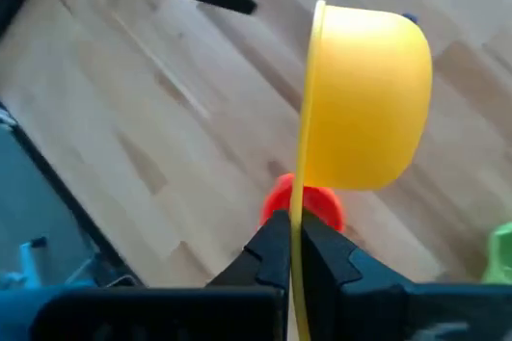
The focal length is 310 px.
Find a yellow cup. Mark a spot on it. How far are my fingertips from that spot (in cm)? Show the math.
Where the fingertips would meet: at (293, 222), depth ≈ 10.9 cm
Yellow cup: at (367, 86), depth ≈ 9.5 cm
Ahead = object depth - fingertip depth = 9.5 - 10.9 = -1.4 cm
Right of the fingertips ≈ 2.1 cm
Down from the fingertips ≈ -4.4 cm
Total distance = √(ahead² + right² + down²) = √((-1.4)² + 2.1² + (-4.4)²) = 5.1 cm
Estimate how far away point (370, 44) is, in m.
0.097
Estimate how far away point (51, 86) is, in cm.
45.6
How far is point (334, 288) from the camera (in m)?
0.063
